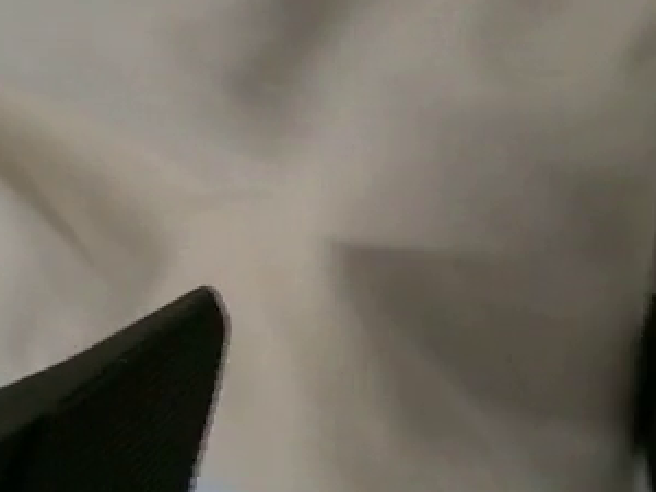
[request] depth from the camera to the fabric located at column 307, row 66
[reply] ~14.9 cm.
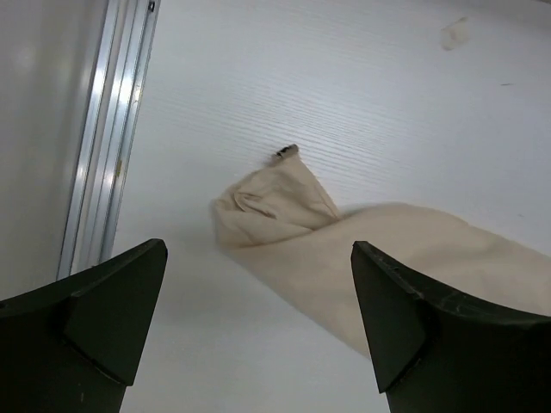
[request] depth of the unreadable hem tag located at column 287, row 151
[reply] ~29.6 cm.
